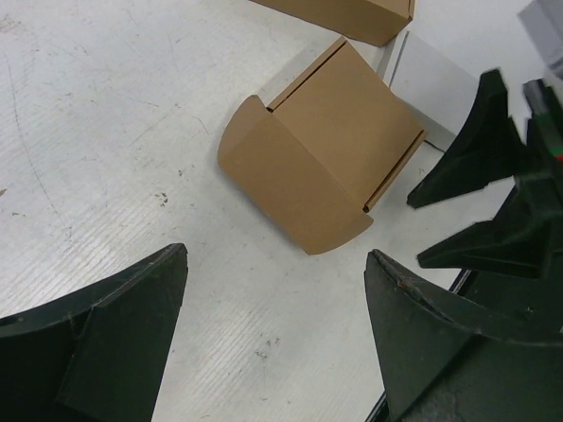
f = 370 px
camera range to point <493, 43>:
466 mm
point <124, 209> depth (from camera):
291 mm
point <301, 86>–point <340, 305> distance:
194 mm
